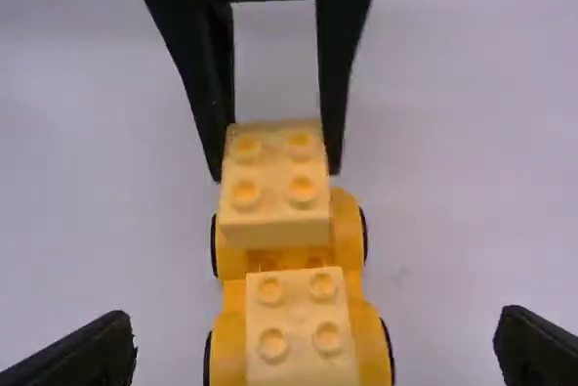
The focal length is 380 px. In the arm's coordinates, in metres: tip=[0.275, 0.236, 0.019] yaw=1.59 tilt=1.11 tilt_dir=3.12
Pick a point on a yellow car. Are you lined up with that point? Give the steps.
Yellow car: pixel (227, 361)
Spot straight below the gripper: (311, 354)
Offset right in the image ≈ -0.025 m
Offset up in the image ≈ -0.001 m
Image right, in the arm's axes = (cos(yaw), sin(yaw)) = (cos(1.59), sin(1.59)) = (-0.019, 1.000)
Image up, in the arm's axes = (-sin(yaw), cos(yaw)) = (-1.000, -0.019)
Move = offset right × image right + offset up × image up = -0.025 × (-0.019, 1.000) + (-0.001) × (-1.000, -0.019) = (0.001, -0.025) m
Target = tip + move = (0.275, 0.236) + (0.001, -0.025) = (0.276, 0.211) m
Distance to move = √(0.001² + (-0.025)²) = 0.025 m
Lined up (within 0.02 m)? 0.025 ≥ 0.02, so no
